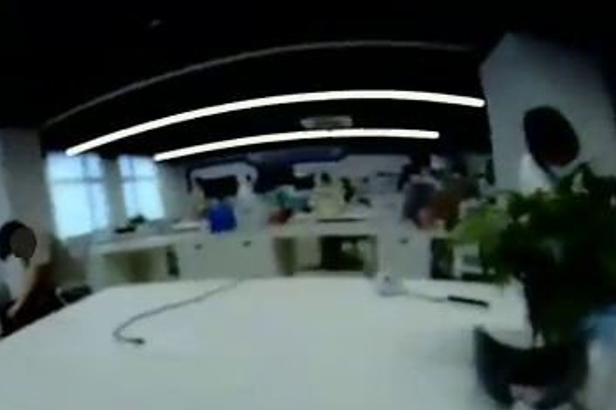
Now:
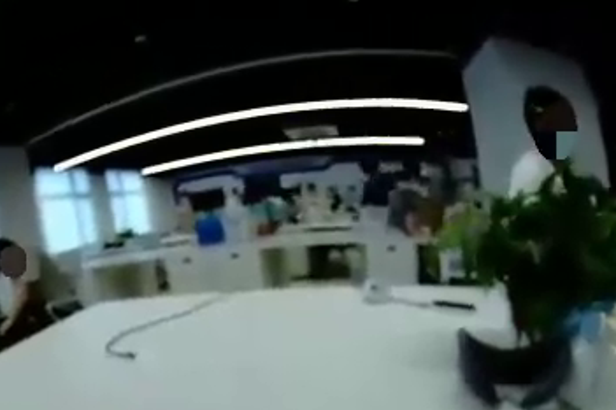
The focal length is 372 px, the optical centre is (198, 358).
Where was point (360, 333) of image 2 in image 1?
[373, 327]
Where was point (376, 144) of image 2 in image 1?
[390, 136]
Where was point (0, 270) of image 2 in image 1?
[10, 253]
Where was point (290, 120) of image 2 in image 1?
[304, 109]
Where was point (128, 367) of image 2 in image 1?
[137, 353]
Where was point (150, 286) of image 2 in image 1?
[160, 272]
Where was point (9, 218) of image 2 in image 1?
[20, 201]
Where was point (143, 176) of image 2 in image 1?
[155, 161]
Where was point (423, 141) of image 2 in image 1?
[438, 134]
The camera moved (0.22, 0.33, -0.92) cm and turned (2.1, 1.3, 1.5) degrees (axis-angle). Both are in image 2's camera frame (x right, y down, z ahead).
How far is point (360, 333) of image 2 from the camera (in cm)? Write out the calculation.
Match in image 1: (373, 327)
Lens distortion: too large to triangulate
Estimated depth ≈ 67.1 cm
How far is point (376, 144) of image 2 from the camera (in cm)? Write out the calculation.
Match in image 1: (390, 136)
Lens distortion: too large to triangulate
Estimated depth ≈ 370.8 cm
